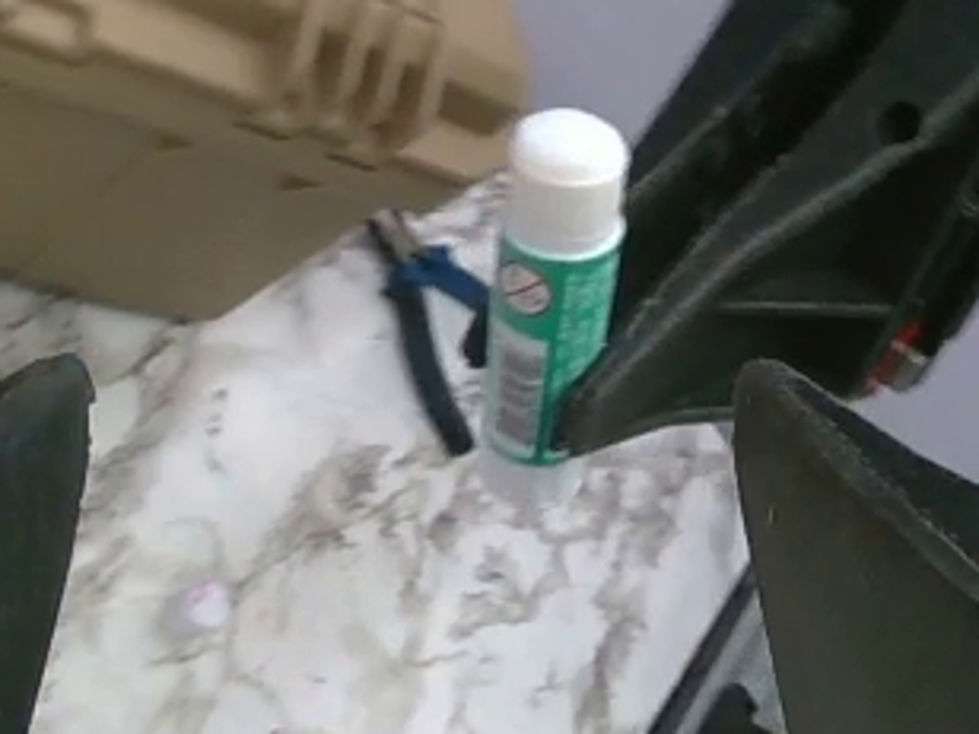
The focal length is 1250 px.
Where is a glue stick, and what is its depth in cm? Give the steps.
Pixel: (570, 160)
Opposite edges: (490, 297), (607, 313)
Span in the image = sqrt((607 - 490)^2 + (313 - 297)^2) = 118 px
Real span: about 1.9 cm
Depth = focal length * real span / span in the image = 1250 * 1.9 / 118 = 20.1 cm
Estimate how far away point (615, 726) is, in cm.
65.7
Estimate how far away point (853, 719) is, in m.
0.104
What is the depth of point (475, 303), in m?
0.748
